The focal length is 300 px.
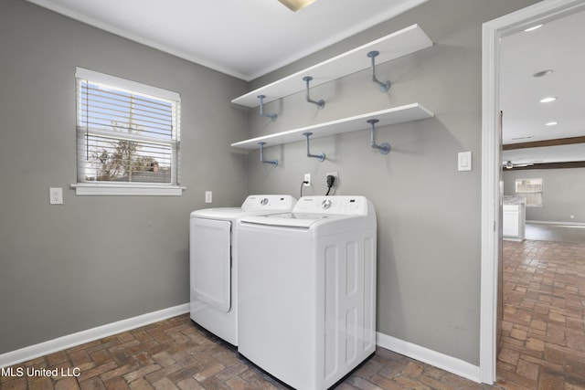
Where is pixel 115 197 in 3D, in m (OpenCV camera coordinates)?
(-1.35, 0.02, 2.26)

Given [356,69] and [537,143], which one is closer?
[356,69]

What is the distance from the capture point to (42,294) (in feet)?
6.36

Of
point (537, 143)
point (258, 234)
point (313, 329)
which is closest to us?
point (313, 329)

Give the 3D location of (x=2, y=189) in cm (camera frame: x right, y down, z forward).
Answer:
(-176, -3, 180)

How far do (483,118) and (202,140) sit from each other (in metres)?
2.21

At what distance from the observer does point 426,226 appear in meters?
1.87

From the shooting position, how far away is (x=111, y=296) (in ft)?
7.34

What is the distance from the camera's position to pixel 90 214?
84.4 inches

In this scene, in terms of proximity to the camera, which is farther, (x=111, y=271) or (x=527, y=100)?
(x=527, y=100)

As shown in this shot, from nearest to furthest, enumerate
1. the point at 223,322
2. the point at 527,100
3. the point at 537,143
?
the point at 223,322 < the point at 527,100 < the point at 537,143

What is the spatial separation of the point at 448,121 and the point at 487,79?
277mm

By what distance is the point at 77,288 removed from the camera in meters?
2.08

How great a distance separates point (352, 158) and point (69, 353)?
92.9 inches

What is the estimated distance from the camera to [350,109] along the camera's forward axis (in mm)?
2250

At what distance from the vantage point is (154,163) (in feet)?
8.27

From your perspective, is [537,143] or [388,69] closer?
[388,69]

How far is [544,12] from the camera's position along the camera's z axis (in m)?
1.45

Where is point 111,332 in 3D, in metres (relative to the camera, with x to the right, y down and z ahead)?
(-1.35, 1.04, 2.22)

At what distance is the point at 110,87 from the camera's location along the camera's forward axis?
226 centimetres

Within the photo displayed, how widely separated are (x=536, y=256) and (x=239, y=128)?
5.28m

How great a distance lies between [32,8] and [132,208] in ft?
4.70

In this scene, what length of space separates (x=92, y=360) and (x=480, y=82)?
9.44ft
